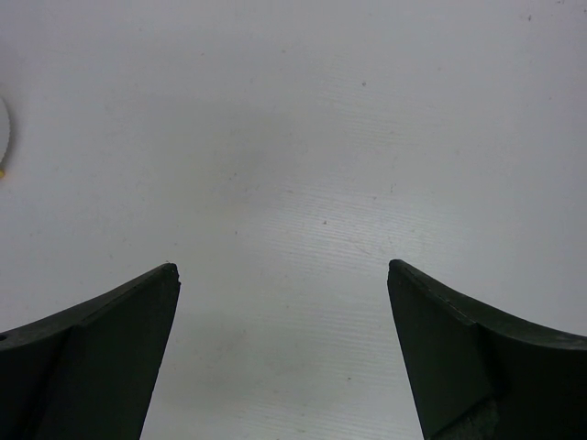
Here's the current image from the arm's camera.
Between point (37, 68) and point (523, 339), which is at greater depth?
point (37, 68)

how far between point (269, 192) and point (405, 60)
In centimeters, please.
roughly 20.6 centimetres

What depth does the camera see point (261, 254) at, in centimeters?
roughly 35.4 centimetres

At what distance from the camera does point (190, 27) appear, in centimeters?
roughly 39.2 centimetres

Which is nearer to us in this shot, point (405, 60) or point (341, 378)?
point (341, 378)

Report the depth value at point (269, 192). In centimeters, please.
roughly 36.4 centimetres

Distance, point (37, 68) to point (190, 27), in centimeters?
roughly 16.9 centimetres

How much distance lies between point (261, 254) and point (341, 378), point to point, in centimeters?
roughly 13.8 centimetres

